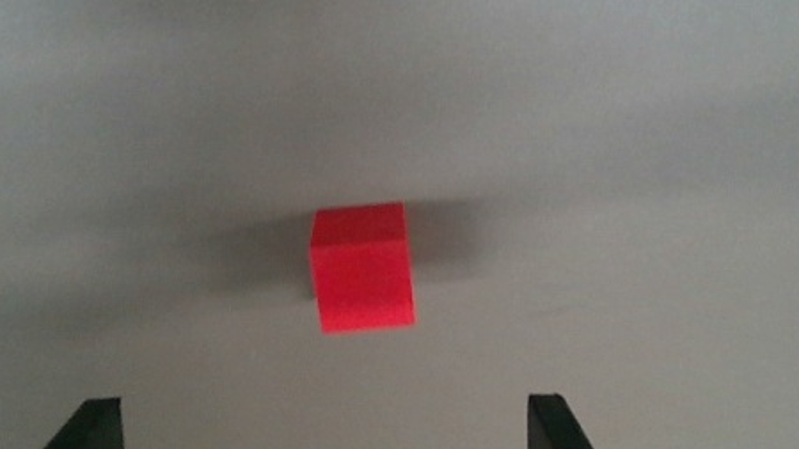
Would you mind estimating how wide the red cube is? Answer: The estimated width of the red cube is 36 mm.
